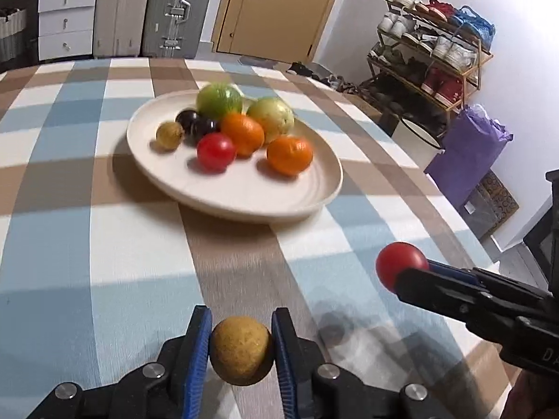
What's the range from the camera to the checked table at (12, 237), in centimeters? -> about 16.6 centimeters
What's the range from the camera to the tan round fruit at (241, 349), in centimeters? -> about 10.5 centimeters
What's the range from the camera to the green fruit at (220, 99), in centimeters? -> about 28.7 centimeters
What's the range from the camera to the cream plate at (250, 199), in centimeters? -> about 25.1 centimeters
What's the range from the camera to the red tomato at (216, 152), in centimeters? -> about 25.0 centimeters
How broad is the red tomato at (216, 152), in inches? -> about 1.4 inches
